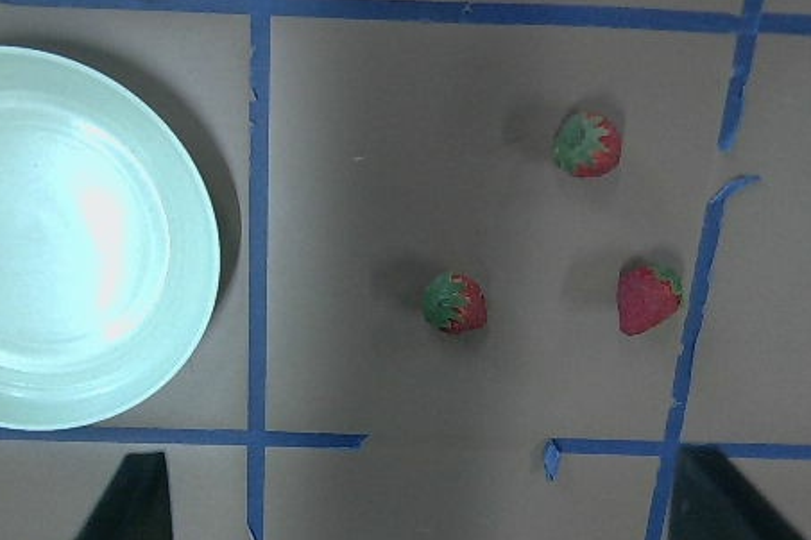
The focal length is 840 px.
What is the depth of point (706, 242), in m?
0.444
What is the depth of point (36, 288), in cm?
43.9
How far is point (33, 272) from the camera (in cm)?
43.6
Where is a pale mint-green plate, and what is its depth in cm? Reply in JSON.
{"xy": [18, 249], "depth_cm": 43.2}
